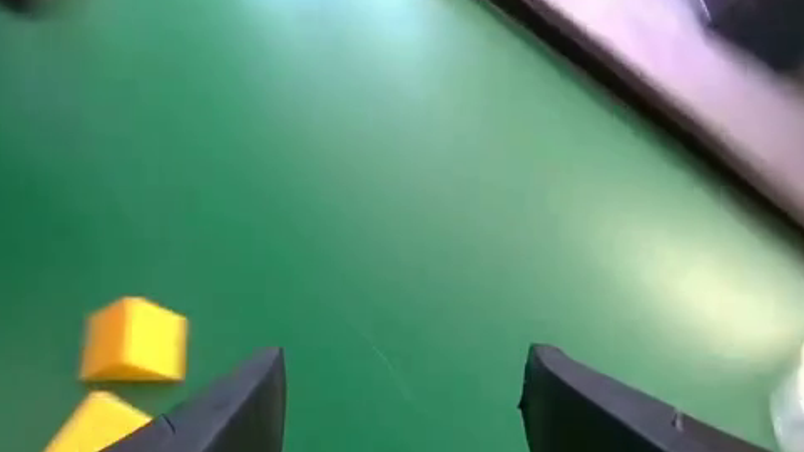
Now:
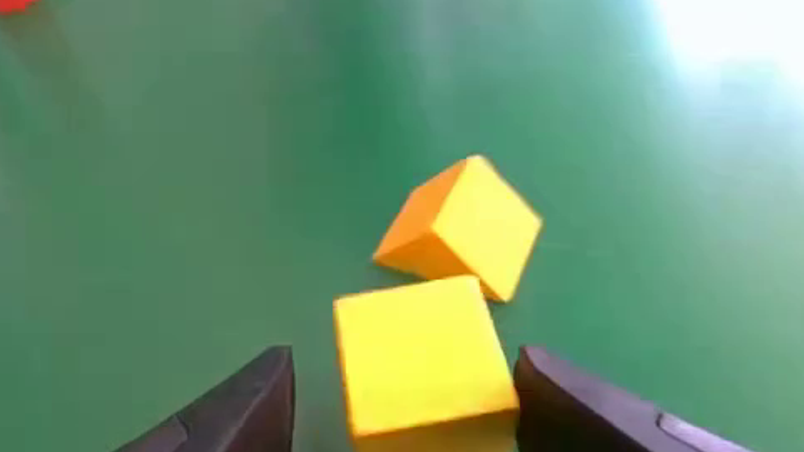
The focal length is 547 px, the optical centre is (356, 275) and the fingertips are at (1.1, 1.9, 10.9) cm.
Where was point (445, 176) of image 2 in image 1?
[114, 311]
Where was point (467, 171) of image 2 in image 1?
[131, 308]
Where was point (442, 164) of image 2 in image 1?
[107, 298]
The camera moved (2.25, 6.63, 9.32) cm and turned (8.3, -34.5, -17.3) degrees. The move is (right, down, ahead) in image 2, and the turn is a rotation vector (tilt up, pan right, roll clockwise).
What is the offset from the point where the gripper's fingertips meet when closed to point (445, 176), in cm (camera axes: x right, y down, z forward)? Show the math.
Match in image 1: (114, 311)
Lens distortion: small
Corrected for the turn = (114, 311) rotated by (-8.3, 34.5, 17.3) degrees = (442, 366)
Shift in y = 366 - 176 = 190 px
Pixels from centre = 366 - 275 = 91 px
Depth = (focal length · move down - pixels from centre · move ahead) / shift = (547 · 6.63 - 91 · 9.32) / 190 = (3626.61 - 848.12) / 190 = 2778.49 / 190 = 14.6 cm
Right of the camera = (x - centre x) · depth / focal length = (445 - 356) · 14.6 / 547 = 2.4 cm
Down from the camera = (y - centre y) · depth / focal length = (176 - 275) · 14.6 / 547 = -2.6 cm
Offset = (right, down, depth) - fingertips = (2.4, -2.6, 14.6) - (1.1, 1.9, 10.9) = (1.3, -4.5, 3.7) cm
Between the fingers? no
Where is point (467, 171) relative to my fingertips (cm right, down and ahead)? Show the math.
Match in image 1: (131, 308)
Lens distortion: small
Corrected for the turn = (131, 308) rotated by (-8.3, 34.5, 17.3) degrees = (457, 369)
Shift in y = 369 - 171 = 198 px
Pixels from centre = 369 - 275 = 94 px
Depth = (focal length · move down - pixels from centre · move ahead) / shift = (547 · 6.63 - 94 · 9.32) / 198 = (3626.61 - 876.08) / 198 = 2750.53 / 198 = 13.9 cm
Right of the camera = (x - centre x) · depth / focal length = (467 - 356) · 13.9 / 547 = 2.8 cm
Down from the camera = (y - centre y) · depth / focal length = (171 - 275) · 13.9 / 547 = -2.6 cm
Offset = (right, down, depth) - fingertips = (2.8, -2.6, 13.9) - (1.1, 1.9, 10.9) = (1.7, -4.5, 3.0) cm
Between the fingers? no
